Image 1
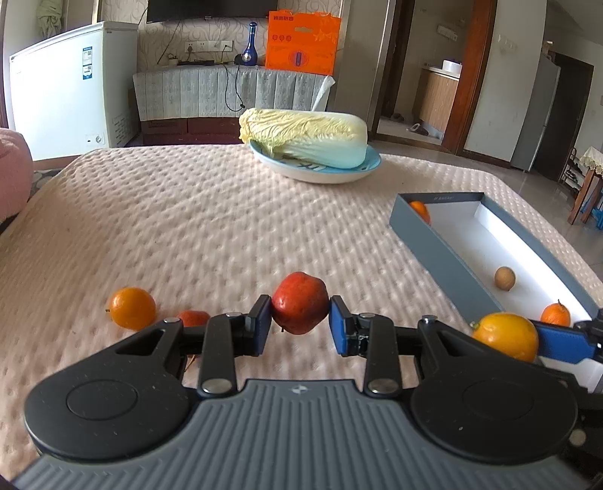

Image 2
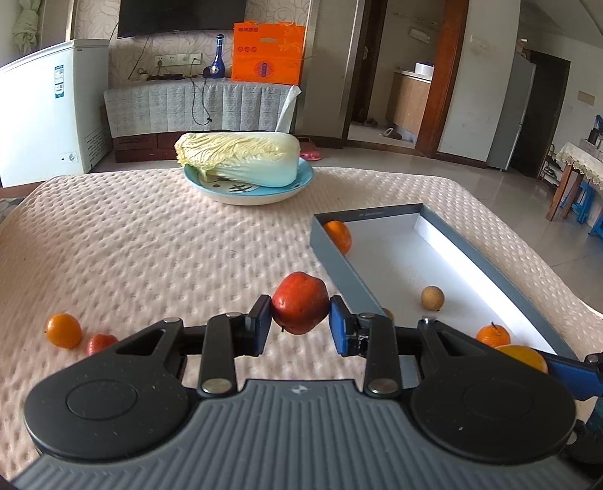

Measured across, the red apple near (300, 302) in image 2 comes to 32mm.
